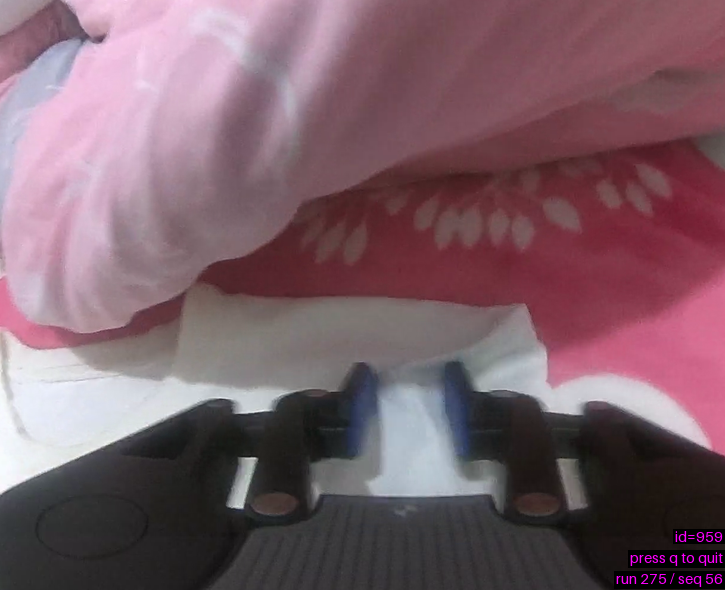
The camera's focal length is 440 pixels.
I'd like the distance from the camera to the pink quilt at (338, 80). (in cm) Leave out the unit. 6.2
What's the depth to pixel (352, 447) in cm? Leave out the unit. 9.9
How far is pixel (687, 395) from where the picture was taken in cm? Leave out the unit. 13.8
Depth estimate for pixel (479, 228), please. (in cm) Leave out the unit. 19.7
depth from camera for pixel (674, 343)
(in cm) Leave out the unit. 15.0
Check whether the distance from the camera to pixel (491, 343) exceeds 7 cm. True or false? true
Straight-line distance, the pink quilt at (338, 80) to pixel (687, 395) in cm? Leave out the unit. 16.9
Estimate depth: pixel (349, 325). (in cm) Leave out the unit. 17.7
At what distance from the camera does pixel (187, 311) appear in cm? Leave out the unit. 18.8
